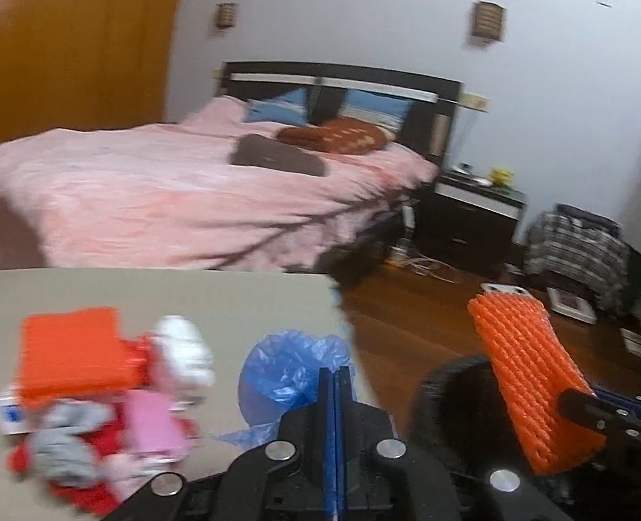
Camera-to-spot at pixel (344,331) range (centimeters)? No need to be exact. Digits only. Answer: 44
Checking: how far is the spot at pixel (279,34) from my camera right now (centimeters)? No need to be exact. Digits only. Answer: 243
Is the spot at pixel (199,259) out past 100 cm from the camera? (Y/N) Answer: N
What is the depth value of the spot at pixel (304,97) (centimeters)? No need to be exact. Digits only. Answer: 239
Would you say the spot at pixel (246,160) or the spot at pixel (164,315) is farther from the camera? Answer: spot at pixel (246,160)
Can you tell how far the spot at pixel (472,439) is from the camera (centimeters)? No need to be exact. Digits only. Answer: 36
Quick check: how far is the spot at pixel (304,97) from the spot at pixel (344,331) (centimeters)? No need to be exact. Digits only. Answer: 231
